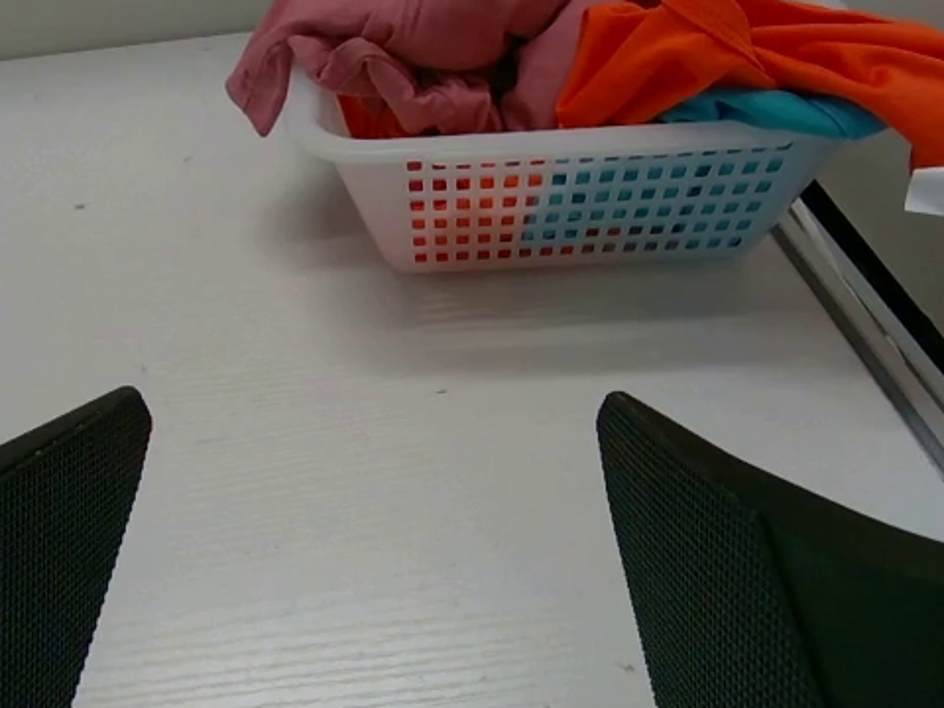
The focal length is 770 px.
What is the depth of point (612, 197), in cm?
34.8
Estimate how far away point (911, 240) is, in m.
0.42
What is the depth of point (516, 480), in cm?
31.3
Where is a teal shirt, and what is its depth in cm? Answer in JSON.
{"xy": [766, 111], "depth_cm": 30.1}
